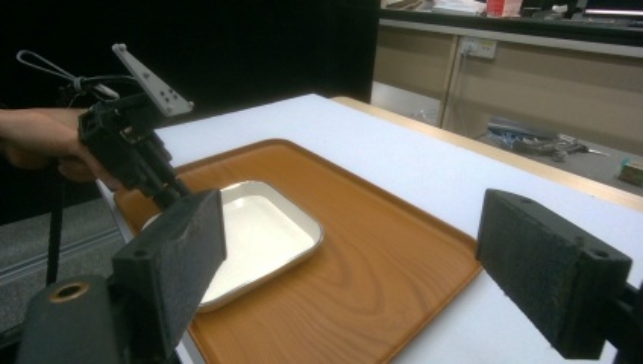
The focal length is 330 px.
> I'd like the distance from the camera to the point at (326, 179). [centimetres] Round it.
48 centimeters.
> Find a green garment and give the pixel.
Not in view.
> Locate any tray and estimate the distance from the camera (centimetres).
(379, 290), 31 centimeters
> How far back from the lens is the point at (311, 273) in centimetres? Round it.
33 centimeters.
